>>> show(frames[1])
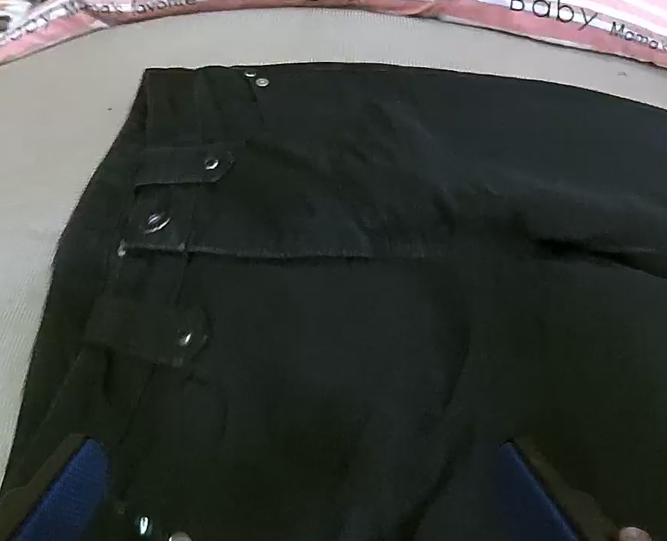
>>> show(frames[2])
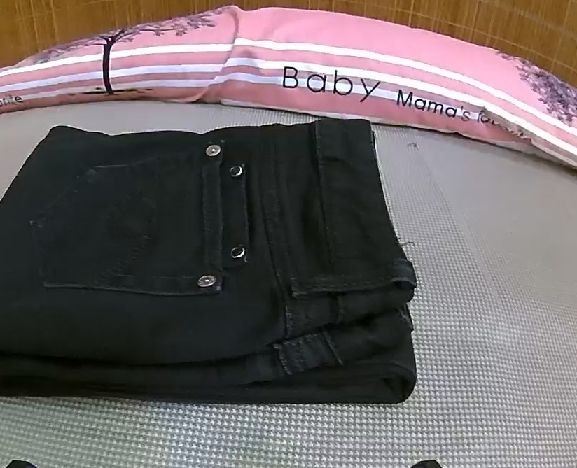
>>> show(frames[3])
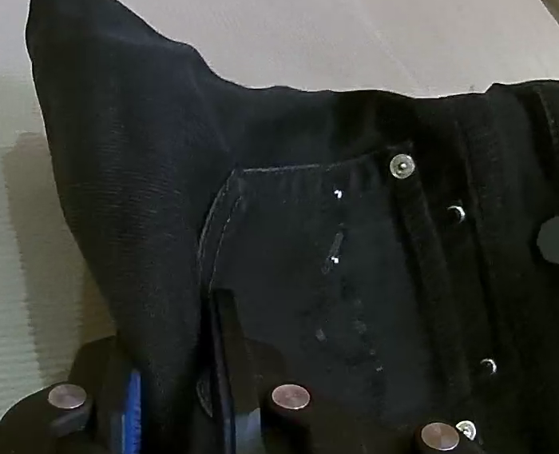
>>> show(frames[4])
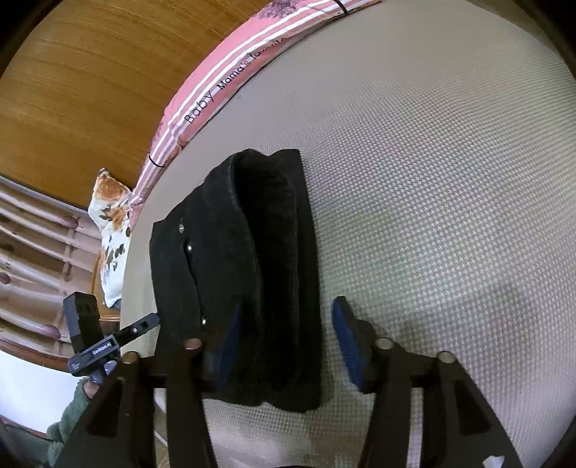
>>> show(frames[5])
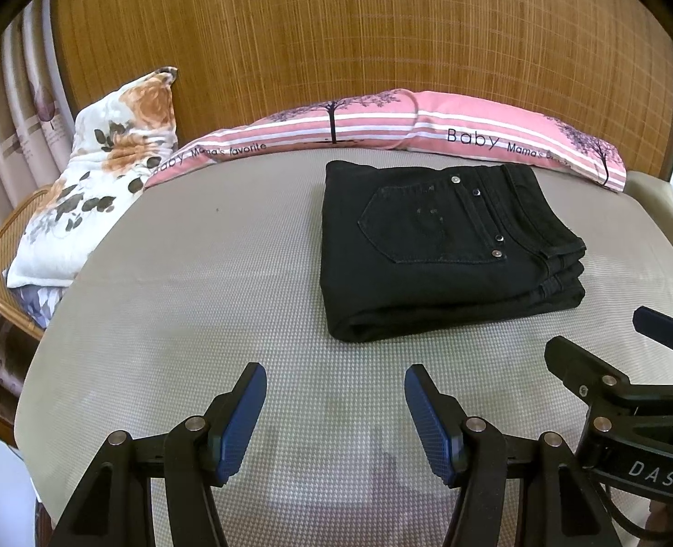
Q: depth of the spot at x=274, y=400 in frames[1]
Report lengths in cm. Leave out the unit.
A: 19.4
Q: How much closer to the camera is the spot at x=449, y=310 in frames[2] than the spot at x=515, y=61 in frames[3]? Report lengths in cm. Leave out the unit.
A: 19.3
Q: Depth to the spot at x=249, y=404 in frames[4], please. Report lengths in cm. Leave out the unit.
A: 11.6
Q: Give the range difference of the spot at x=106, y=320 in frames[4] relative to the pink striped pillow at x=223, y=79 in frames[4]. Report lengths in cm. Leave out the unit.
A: 48.3
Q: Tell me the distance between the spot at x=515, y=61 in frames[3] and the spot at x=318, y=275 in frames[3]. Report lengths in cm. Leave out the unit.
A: 41.8
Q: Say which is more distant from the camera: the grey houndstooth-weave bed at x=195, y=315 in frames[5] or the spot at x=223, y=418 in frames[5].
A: grey houndstooth-weave bed at x=195, y=315 in frames[5]
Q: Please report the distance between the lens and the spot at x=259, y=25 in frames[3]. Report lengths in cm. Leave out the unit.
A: 29.8
